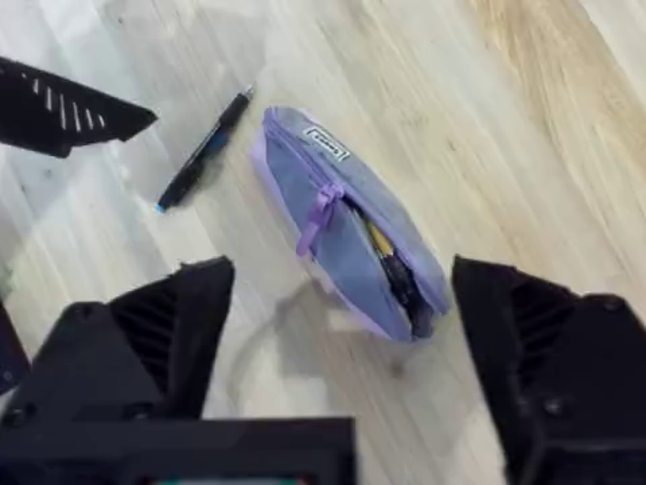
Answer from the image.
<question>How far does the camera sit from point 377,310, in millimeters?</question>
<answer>~382 mm.</answer>
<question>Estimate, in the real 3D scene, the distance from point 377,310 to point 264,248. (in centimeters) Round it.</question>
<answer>~13 cm.</answer>
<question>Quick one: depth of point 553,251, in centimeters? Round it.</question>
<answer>~44 cm.</answer>
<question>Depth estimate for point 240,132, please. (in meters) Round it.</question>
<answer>~0.47 m.</answer>
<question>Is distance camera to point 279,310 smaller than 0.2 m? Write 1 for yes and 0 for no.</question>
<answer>0</answer>
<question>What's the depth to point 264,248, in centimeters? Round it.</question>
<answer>~45 cm.</answer>
